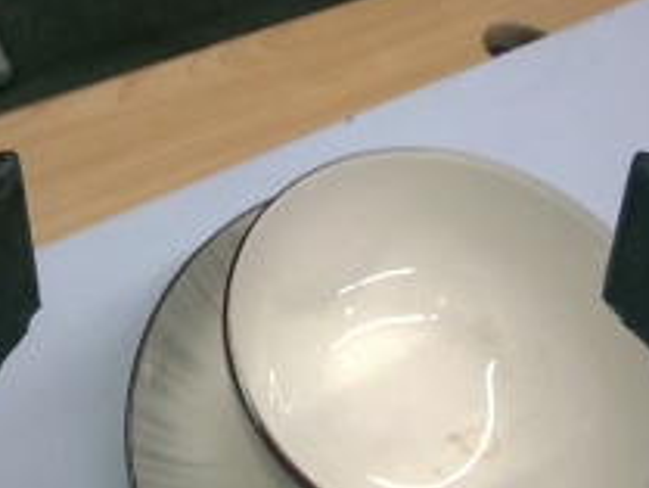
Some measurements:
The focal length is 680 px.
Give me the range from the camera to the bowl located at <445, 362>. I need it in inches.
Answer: 9.4 inches.
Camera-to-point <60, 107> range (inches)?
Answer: 13.1 inches.
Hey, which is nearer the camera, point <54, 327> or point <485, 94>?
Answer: Point <54, 327>.
